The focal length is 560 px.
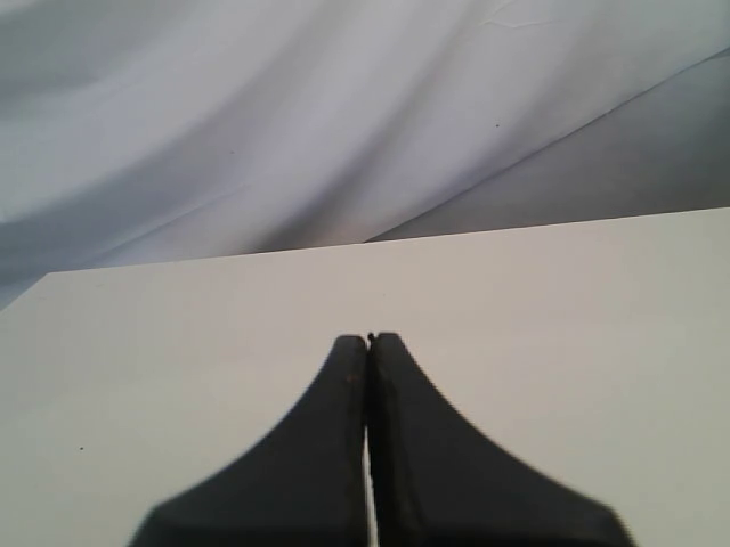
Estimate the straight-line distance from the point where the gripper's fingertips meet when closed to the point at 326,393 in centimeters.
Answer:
3.2

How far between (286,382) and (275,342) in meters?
0.067

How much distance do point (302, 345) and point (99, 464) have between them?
183 mm

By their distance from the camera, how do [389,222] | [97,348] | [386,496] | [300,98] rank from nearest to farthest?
[386,496], [97,348], [300,98], [389,222]

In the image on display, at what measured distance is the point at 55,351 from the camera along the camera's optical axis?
0.563 meters

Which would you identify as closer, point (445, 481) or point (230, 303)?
point (445, 481)

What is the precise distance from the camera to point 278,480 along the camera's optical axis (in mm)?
64

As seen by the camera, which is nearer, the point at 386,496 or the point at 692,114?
the point at 386,496

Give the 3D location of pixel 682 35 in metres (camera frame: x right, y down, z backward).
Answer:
(0.490, -0.326, -0.869)

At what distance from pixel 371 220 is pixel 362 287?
396 mm

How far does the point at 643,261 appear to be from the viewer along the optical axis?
0.575m

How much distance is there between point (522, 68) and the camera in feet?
2.911

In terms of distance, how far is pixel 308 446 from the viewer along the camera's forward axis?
0.240 ft

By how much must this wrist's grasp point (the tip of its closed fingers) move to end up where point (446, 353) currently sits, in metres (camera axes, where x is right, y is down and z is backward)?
(0.069, 0.057, -0.354)

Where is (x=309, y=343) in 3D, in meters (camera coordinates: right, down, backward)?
(-0.049, 0.088, -0.516)

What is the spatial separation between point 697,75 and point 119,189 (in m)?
0.958

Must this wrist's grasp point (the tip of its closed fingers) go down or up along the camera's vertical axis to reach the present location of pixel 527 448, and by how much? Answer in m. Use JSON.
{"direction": "down", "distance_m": 0.098}

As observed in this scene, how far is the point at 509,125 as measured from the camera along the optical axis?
919mm

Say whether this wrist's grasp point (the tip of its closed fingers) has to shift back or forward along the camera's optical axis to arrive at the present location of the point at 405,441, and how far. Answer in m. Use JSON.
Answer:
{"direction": "back", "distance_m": 0.044}

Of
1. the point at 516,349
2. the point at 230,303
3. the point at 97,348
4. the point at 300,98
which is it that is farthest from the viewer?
the point at 300,98

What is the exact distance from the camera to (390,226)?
993 mm

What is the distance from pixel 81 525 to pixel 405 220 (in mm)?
716

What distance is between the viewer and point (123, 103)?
925 mm

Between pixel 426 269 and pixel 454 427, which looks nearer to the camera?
pixel 454 427

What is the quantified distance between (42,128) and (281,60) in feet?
1.374

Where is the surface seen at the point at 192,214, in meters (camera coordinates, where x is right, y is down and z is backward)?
(-0.304, -0.060, -1.004)

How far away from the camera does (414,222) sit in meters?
0.992
